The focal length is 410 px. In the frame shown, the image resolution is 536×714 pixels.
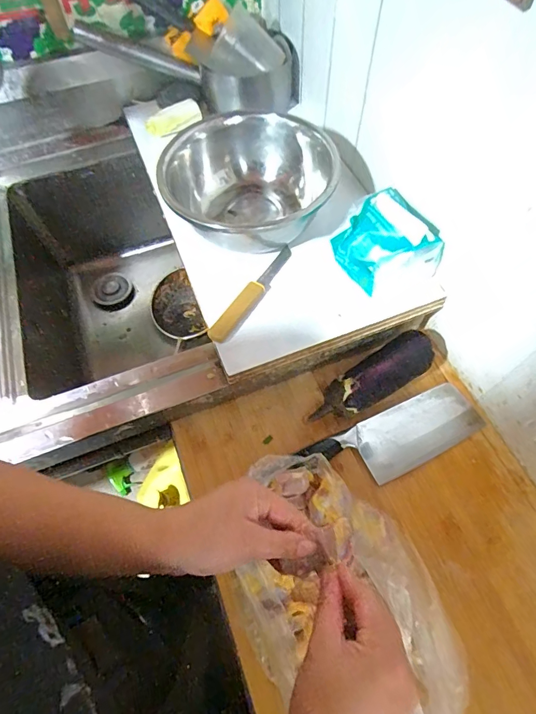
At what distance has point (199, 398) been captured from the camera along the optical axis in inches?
20.12

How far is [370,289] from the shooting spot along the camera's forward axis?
20.11 inches

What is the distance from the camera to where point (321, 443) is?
1.666ft

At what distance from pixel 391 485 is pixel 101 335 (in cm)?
62.7

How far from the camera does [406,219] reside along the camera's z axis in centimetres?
48.9

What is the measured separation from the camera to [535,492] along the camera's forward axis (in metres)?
0.491

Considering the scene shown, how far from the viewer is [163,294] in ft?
2.763

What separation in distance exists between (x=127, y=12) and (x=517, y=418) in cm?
84.8

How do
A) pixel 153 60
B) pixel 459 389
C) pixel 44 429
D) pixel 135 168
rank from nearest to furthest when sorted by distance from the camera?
pixel 44 429 → pixel 459 389 → pixel 153 60 → pixel 135 168

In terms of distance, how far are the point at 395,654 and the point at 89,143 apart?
2.902 feet

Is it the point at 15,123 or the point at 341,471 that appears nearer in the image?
the point at 341,471

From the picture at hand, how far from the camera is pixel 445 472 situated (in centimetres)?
50.0

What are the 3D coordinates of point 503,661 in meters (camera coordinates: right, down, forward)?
(0.237, 0.306, 0.411)

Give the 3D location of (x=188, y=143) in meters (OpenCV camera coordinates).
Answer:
(-0.114, -0.306, 0.586)

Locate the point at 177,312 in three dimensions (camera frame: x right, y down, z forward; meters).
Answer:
(-0.191, -0.093, 0.856)

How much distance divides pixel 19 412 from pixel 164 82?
1.980 feet

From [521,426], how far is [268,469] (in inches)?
11.80

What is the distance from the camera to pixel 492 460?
50.8 cm

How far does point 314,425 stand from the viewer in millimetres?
533

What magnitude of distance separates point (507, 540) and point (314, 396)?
27.5 centimetres

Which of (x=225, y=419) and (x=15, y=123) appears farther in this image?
(x=15, y=123)

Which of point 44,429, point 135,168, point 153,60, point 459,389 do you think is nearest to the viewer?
point 44,429

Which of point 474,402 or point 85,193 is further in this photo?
point 85,193
